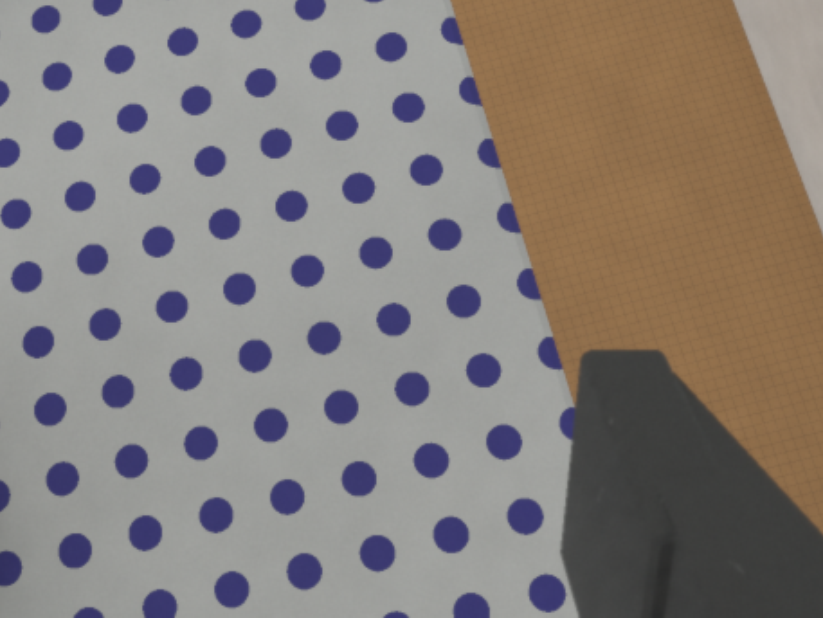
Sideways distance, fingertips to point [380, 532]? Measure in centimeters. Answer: right: 4.3 cm
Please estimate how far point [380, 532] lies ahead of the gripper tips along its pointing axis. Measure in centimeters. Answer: 17.8 cm
